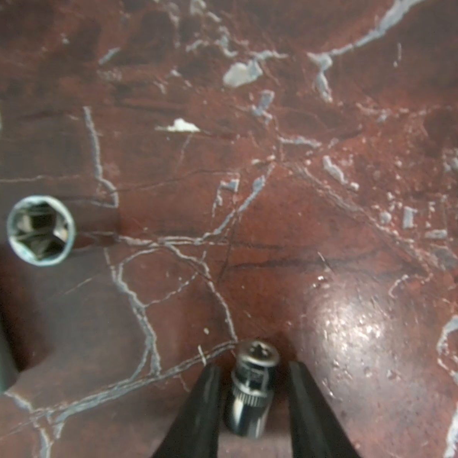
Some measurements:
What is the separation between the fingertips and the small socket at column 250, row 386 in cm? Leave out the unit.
0.5

